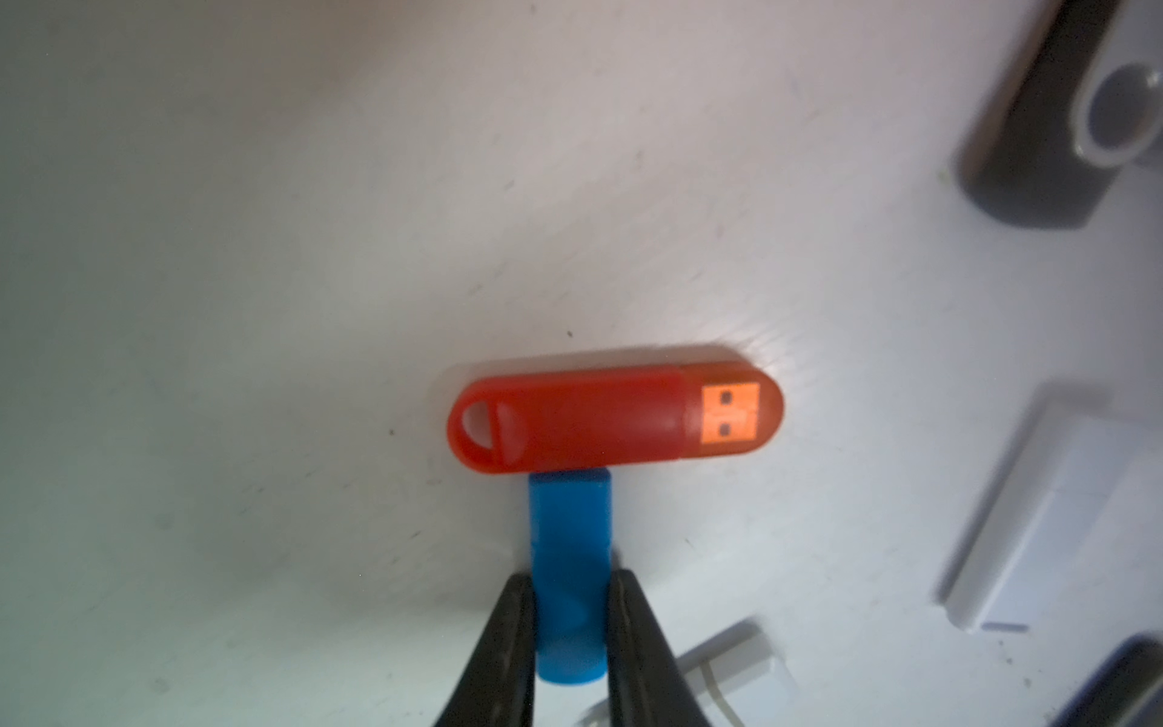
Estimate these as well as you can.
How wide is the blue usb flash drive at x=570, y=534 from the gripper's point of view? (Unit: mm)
I'd estimate 16 mm.
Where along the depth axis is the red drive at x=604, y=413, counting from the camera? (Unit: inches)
2.9 in or so.
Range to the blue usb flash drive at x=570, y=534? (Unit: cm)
The depth is 8.2 cm.
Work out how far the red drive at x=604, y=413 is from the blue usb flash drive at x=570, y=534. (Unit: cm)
Roughly 2.6 cm in a straight line.
